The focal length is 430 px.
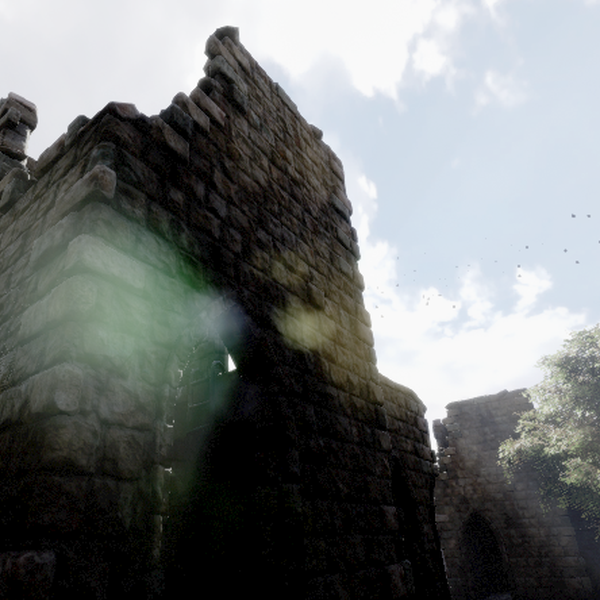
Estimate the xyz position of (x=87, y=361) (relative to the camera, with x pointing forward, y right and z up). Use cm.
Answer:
(334, -172, -49)

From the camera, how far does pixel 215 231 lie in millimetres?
5481

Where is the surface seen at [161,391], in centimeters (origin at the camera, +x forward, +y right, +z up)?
(382, -127, -83)

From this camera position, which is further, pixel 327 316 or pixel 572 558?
pixel 572 558

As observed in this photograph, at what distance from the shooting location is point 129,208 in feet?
14.2

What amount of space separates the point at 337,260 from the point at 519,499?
19849 millimetres

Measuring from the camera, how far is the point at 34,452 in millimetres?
2975

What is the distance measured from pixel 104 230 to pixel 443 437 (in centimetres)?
2909

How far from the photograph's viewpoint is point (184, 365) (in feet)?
14.5

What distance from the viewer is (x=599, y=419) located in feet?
59.3

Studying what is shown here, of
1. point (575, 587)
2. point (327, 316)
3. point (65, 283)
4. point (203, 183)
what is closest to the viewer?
point (65, 283)

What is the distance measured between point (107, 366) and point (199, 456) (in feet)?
22.1

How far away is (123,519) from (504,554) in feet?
78.2

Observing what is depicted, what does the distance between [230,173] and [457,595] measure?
2404 centimetres

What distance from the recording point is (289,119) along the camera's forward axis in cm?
907

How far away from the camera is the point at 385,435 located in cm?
762

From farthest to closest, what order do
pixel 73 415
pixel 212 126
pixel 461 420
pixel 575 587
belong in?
1. pixel 461 420
2. pixel 575 587
3. pixel 212 126
4. pixel 73 415

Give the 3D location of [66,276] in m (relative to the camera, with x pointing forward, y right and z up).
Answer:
(3.67, -2.06, 0.21)

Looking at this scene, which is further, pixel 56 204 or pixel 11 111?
pixel 11 111

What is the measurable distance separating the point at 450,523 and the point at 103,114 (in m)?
24.9

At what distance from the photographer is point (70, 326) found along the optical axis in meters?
3.39

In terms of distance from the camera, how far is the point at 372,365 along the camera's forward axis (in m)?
8.21
